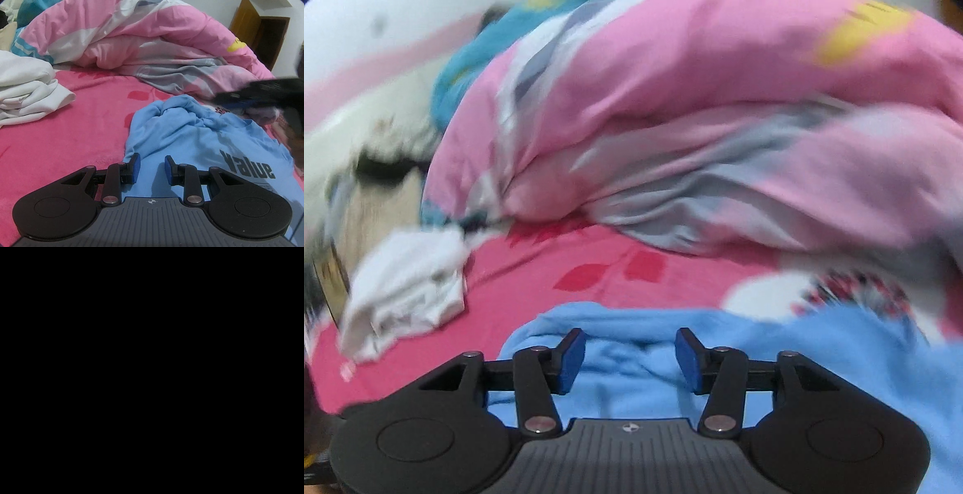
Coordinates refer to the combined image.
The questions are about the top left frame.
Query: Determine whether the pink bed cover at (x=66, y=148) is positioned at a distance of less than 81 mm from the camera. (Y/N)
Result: N
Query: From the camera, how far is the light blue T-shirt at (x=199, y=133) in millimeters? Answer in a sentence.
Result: In camera coordinates, the light blue T-shirt at (x=199, y=133) has a depth of 202 mm.
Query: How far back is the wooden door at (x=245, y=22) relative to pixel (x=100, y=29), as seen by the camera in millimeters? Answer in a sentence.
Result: The difference in camera distance, the wooden door at (x=245, y=22) minus pixel (x=100, y=29), is 1247 mm.
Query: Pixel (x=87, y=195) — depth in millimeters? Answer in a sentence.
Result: The distance between the lens and pixel (x=87, y=195) is 61 mm.
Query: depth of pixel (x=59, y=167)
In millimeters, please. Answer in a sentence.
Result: The image puts pixel (x=59, y=167) at a depth of 108 mm.
